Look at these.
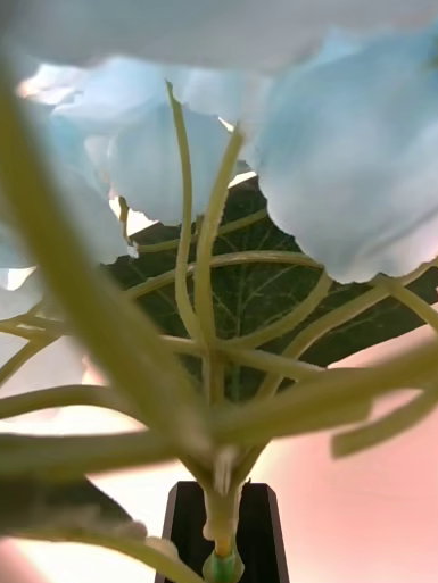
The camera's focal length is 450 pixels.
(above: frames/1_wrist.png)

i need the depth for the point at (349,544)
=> 22.1 centimetres
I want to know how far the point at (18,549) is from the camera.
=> 21.5 centimetres
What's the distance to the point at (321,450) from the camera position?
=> 21.6 centimetres
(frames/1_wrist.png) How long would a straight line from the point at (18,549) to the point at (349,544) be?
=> 15.9 centimetres
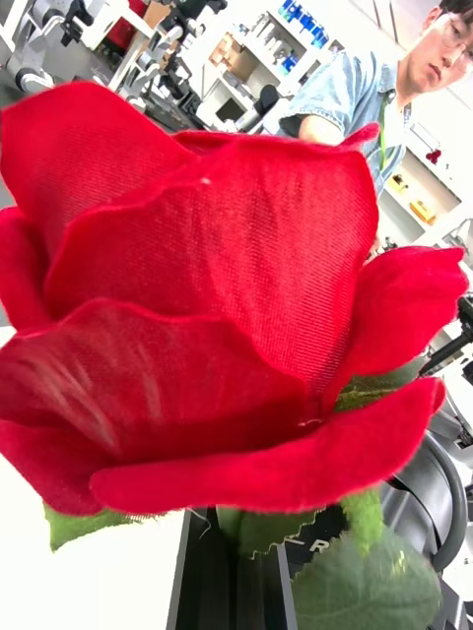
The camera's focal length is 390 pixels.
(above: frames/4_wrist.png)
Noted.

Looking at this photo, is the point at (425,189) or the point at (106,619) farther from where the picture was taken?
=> the point at (425,189)
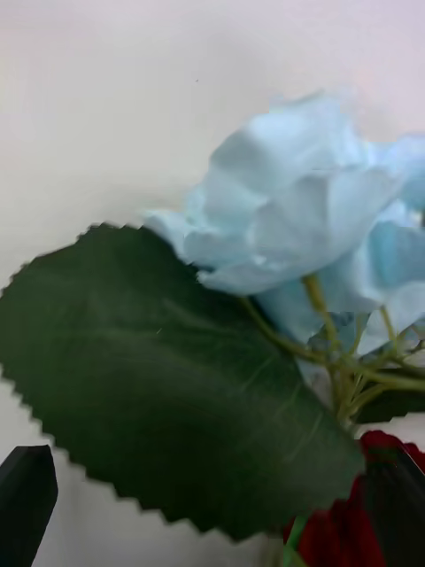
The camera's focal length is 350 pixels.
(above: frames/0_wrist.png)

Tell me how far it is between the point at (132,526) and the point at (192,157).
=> 15.6 centimetres
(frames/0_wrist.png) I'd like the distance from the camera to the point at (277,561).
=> 15.6 centimetres
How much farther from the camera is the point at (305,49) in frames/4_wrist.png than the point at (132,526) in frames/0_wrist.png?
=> 430.7 centimetres
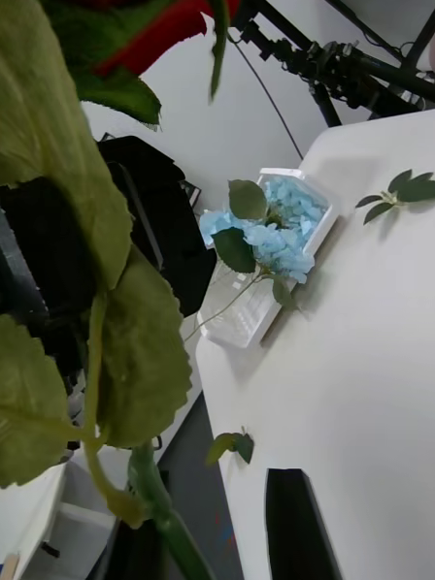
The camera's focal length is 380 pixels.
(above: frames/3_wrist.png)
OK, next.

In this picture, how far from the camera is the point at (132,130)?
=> 223.3 centimetres
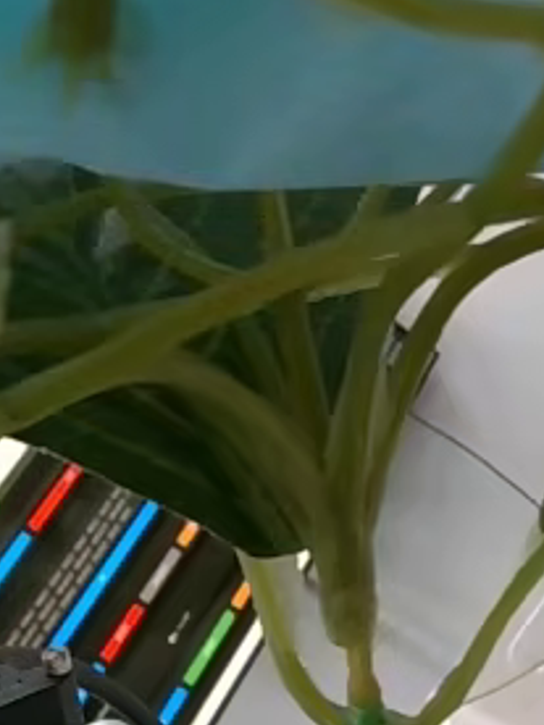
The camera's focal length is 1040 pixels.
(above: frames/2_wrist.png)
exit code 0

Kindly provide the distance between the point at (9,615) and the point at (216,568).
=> 38.2 centimetres
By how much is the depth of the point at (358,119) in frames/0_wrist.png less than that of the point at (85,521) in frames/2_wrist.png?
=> 174.8 centimetres
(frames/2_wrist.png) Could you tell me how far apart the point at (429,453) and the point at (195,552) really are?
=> 65.7 centimetres
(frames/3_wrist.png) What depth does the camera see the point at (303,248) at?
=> 72.1 centimetres
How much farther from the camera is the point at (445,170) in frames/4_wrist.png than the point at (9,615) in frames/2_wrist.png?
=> 180.0 centimetres
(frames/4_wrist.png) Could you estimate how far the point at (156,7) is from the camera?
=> 313.4 centimetres
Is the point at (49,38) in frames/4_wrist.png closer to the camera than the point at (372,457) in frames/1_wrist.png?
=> no
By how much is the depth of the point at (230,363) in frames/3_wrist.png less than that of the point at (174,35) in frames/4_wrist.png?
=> 238.8 centimetres
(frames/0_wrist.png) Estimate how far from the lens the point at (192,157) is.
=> 15.3 centimetres
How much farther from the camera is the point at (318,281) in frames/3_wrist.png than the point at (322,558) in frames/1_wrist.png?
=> 48.6 centimetres
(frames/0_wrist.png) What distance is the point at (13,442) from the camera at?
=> 12.7 centimetres
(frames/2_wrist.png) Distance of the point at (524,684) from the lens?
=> 79.2 centimetres
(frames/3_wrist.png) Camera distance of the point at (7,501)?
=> 312.6 centimetres
